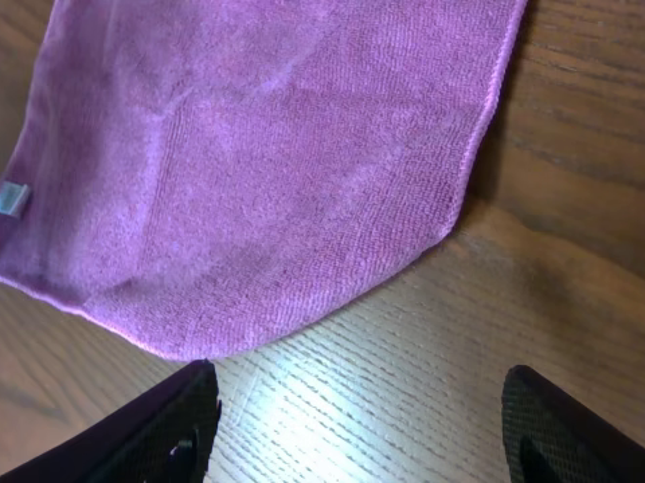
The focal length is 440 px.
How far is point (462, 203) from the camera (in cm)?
17.6
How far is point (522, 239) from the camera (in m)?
0.166
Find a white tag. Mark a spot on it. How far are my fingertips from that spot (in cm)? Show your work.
Where the fingertips would meet: pixel (356, 399), depth ~ 9.5 cm
White tag: pixel (14, 193), depth ~ 27.9 cm
Forward = object depth - fingertip depth = 27.9 - 9.5 = 18.4 cm
Right of the fingertips ~ -22.2 cm
Down from the fingertips ~ -6.4 cm
Straight-line distance = sqrt(forward**2 + right**2 + down**2) = sqrt(18.4**2 + (-22.2)**2 + (-6.4)**2) = 29.5 cm
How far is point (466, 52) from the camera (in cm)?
17.9
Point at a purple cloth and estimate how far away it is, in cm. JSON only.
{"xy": [251, 133], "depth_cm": 21.7}
